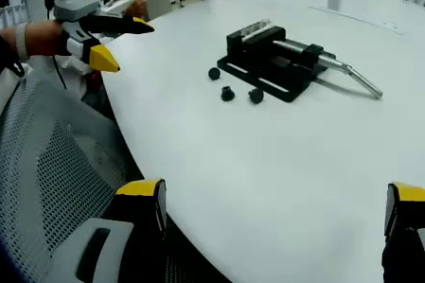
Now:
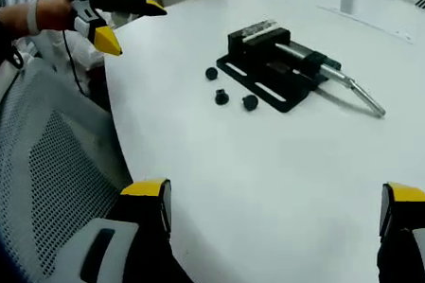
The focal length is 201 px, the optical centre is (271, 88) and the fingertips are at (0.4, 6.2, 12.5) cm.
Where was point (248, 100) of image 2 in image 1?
[254, 93]
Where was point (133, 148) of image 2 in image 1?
[142, 149]
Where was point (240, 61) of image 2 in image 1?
[240, 60]
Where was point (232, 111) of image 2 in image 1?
[238, 105]
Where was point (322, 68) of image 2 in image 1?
[320, 58]
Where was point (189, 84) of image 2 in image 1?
[191, 86]
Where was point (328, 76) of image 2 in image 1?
[327, 65]
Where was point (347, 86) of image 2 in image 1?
[346, 72]
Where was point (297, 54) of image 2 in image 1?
[295, 48]
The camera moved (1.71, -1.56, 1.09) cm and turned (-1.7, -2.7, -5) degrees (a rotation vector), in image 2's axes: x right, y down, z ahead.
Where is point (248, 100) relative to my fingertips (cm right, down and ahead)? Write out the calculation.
Match in image 1: (254, 93)
Lens distortion: small
With the camera's turn undone = (254, 93) rotated by (1.7, 2.7, 5) degrees = (263, 86)
Shift in x = 263 - 248 = 15 px
Pixels from centre = 263 - 271 = -8 px
Depth = (focal length · move right - pixels from centre · move ahead) / shift = (201 · 1.71 - (-8) · 1.09) / 15 = (343.71 - (-8.72)) / 15 = 352.43 / 15 = 23.5 cm
Right of the camera = (x - centre x) · depth / focal length = (248 - 271) · 23.5 / 201 = -2.7 cm
Down from the camera = (y - centre y) · depth / focal length = (100 - 88) · 23.5 / 201 = 1.4 cm
From the fingertips = (right, down, depth) - fingertips = (-2.7, 1.4, 23.5) - (0.4, 6.2, 12.5) = (-3.1, -4.8, 11.0) cm
Is that point where the fingertips would close? no
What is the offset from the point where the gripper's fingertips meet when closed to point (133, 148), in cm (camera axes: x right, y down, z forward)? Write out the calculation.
Match in image 1: (142, 149)
Lens distortion: too large to triangulate
Depth by eye ≈ 18.5 cm
Right of the camera ≈ -15.8 cm
Down from the camera ≈ 6.9 cm
From the fingertips = (right, down, depth) - fingertips = (-15.8, 6.9, 18.5) - (0.4, 6.2, 12.5) = (-16.2, 0.7, 6.0) cm
Is that point where the fingertips would close? no
